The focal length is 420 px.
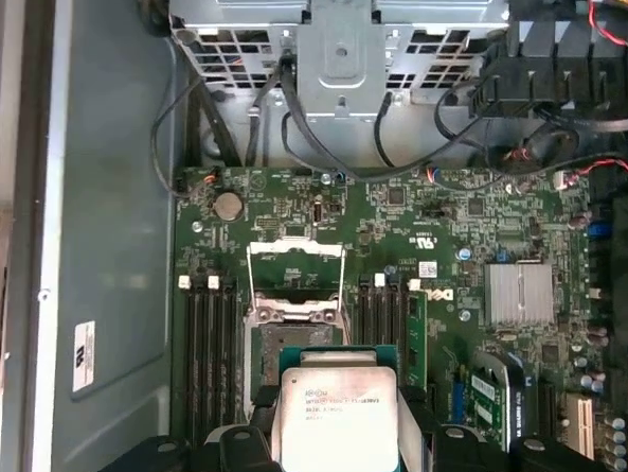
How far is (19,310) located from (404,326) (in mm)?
226

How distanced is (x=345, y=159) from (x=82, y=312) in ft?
0.681

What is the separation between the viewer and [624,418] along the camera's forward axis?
285 millimetres

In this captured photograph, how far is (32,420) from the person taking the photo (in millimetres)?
155

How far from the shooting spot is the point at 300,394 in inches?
6.09

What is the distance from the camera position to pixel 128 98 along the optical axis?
24.1 centimetres

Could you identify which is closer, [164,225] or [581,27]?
[581,27]

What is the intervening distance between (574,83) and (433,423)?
21.5 cm

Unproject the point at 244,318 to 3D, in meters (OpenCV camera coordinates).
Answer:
(-0.050, 0.059, 0.301)

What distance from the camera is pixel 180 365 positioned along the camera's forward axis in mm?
302

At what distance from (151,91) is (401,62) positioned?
0.166m

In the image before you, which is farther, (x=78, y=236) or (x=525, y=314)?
(x=525, y=314)

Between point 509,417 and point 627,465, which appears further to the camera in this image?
point 627,465

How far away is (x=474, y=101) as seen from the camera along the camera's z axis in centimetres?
26.0

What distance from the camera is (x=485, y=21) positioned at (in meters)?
0.236

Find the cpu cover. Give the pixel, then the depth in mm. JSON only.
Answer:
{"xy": [279, 247], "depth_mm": 306}

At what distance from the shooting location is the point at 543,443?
0.105 meters

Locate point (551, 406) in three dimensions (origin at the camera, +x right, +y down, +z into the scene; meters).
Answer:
(0.164, 0.118, 0.287)
